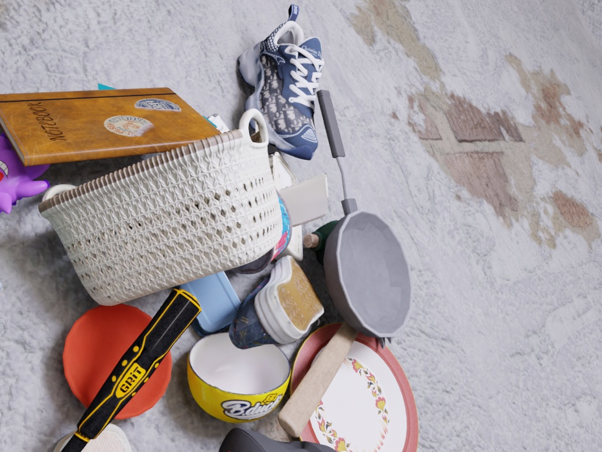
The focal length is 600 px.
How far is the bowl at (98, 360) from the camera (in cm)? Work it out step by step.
Edges: (119, 304), (118, 419)
Physical span: about 12.3 cm
Span in pixels = sqrt((119 - 118)^2 + (419 - 304)^2) = 115 px
Distance = focal length * physical span / span in pixels = 600 * 12.3 / 115 = 64.2 cm
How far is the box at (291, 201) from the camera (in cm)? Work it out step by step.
Edges: (266, 124), (271, 261)
Physical span: about 18.7 cm
Span in pixels = sqrt((271 - 266)^2 + (261 - 124)^2) = 137 px
Distance = focal length * physical span / span in pixels = 600 * 18.7 / 137 = 81.9 cm
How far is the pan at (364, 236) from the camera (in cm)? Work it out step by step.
Edges: (317, 91), (397, 332)
Physical span: about 35.4 cm
Span in pixels = sqrt((397 - 317)^2 + (332 - 91)^2) = 254 px
Distance = focal length * physical span / span in pixels = 600 * 35.4 / 254 = 83.6 cm
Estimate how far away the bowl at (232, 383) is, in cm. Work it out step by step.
Edges: (187, 377), (289, 377)
Physical span: about 11.8 cm
Span in pixels = 289 - 187 = 102 px
Distance = focal length * physical span / span in pixels = 600 * 11.8 / 102 = 69.4 cm
